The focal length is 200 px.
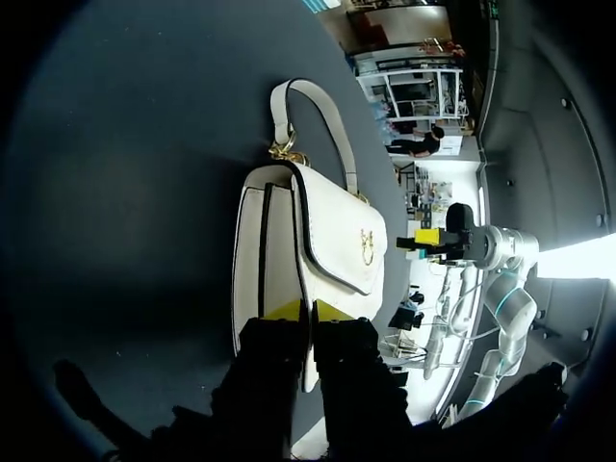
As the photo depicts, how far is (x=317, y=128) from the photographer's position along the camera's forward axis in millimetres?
209

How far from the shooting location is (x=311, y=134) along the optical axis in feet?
0.655

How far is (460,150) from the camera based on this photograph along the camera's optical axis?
4.078 meters

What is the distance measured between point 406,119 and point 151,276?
4.425 m

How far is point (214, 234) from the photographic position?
0.366ft

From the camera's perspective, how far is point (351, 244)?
0.464 feet

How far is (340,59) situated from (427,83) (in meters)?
3.560

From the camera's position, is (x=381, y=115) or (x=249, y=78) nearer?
(x=249, y=78)

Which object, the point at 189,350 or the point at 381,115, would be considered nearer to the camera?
the point at 189,350

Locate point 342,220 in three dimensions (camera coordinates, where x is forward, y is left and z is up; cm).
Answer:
(13.2, -2.2, 0.5)

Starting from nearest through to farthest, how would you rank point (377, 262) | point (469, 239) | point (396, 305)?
1. point (377, 262)
2. point (469, 239)
3. point (396, 305)

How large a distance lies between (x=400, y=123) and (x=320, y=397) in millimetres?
4544

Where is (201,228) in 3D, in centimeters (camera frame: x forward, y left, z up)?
(10.4, 6.0, 0.0)

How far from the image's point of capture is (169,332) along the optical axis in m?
0.082

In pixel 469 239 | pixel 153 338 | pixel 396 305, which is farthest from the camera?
pixel 396 305

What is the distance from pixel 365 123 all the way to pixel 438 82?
3.389 metres

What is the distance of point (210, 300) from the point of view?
108 millimetres

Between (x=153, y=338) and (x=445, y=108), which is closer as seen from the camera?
(x=153, y=338)

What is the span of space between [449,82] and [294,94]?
12.900ft

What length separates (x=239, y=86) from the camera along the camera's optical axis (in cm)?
11.4

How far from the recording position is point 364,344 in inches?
2.83

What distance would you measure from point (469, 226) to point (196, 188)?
421 mm

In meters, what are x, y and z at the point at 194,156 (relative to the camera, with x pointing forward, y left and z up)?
(0.096, 0.063, 0.040)
